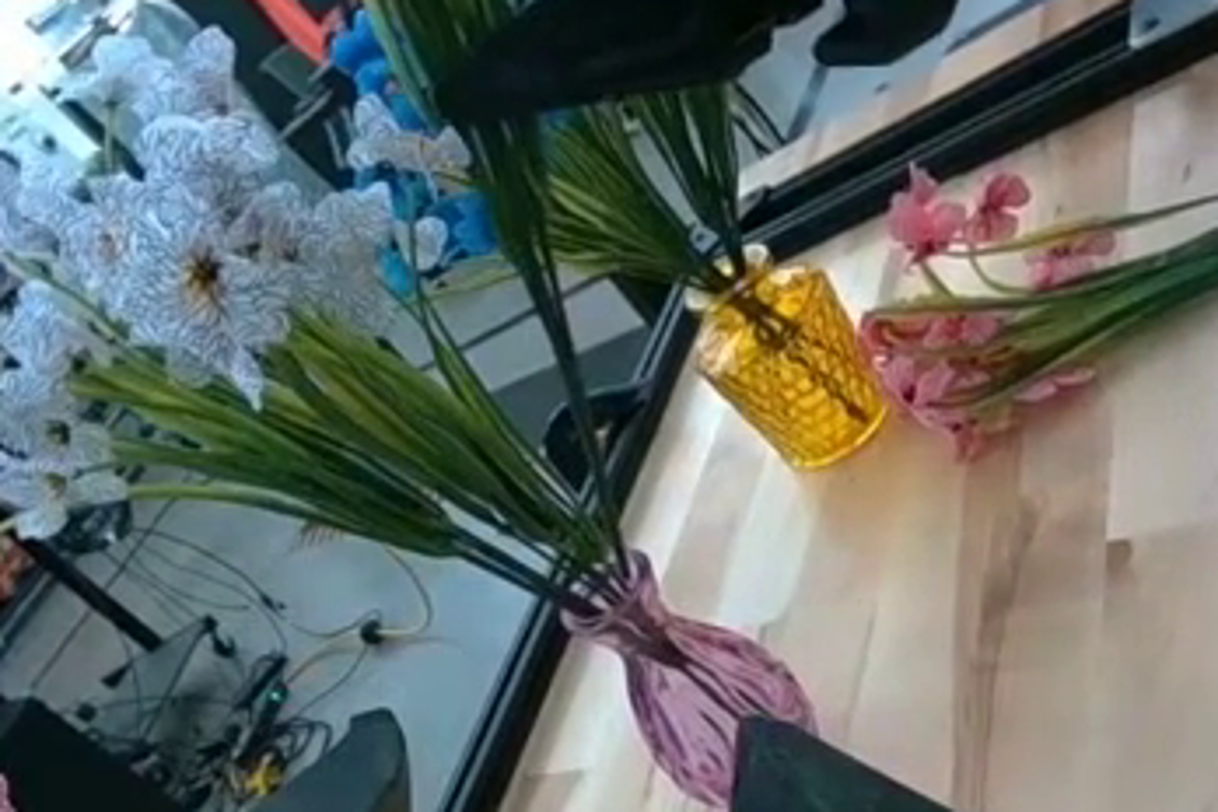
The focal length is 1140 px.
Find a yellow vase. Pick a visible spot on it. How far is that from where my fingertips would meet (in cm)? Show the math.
Where the fingertips would meet: pixel (577, 765), depth ≈ 11.0 cm
Yellow vase: pixel (785, 362), depth ≈ 52.5 cm
Ahead = object depth - fingertip depth = 52.5 - 11.0 = 41.5 cm
Right of the fingertips ≈ 13.5 cm
Down from the fingertips ≈ -11.4 cm
Distance = √(ahead² + right² + down²) = √(41.5² + 13.5² + (-11.4)²) = 45.1 cm
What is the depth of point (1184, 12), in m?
0.56
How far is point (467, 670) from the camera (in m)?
2.54
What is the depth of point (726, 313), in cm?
53.1
